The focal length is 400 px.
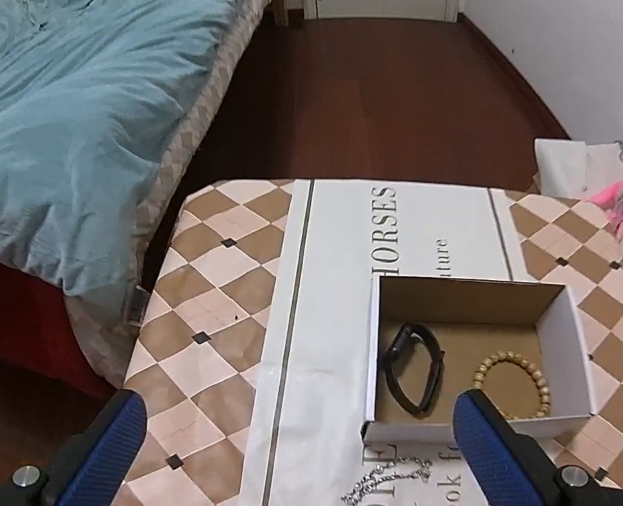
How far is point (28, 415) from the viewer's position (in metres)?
0.725

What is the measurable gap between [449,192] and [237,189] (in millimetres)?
264

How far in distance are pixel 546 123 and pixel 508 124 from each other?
166mm

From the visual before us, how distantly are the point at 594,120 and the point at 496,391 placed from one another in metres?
1.133

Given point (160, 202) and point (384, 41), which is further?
point (384, 41)

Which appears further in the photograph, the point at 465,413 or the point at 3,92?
the point at 3,92

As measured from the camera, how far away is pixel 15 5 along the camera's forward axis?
3.873 feet

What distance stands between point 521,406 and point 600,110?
1.115 m

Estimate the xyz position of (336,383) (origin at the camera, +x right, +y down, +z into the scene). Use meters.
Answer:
(0.022, 0.112, 0.328)

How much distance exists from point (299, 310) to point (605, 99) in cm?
116.8

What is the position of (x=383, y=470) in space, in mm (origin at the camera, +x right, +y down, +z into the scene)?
(59, 171, 278)

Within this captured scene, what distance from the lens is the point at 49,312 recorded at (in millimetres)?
425

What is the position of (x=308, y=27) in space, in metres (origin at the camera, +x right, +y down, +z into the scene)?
(-0.008, -1.298, 2.021)

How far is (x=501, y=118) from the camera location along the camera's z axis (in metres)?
1.365

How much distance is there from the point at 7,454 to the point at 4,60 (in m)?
1.190

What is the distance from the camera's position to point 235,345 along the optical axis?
1.168 ft

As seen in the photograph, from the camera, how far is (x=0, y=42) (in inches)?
41.16

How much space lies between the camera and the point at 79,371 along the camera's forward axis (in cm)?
48.2

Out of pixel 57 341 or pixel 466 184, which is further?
pixel 466 184

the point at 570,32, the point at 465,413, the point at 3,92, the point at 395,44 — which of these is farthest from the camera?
the point at 395,44

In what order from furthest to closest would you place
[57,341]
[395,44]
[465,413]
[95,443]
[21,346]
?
[395,44]
[21,346]
[57,341]
[465,413]
[95,443]

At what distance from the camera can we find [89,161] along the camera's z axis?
1.224 ft

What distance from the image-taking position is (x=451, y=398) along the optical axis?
309 millimetres
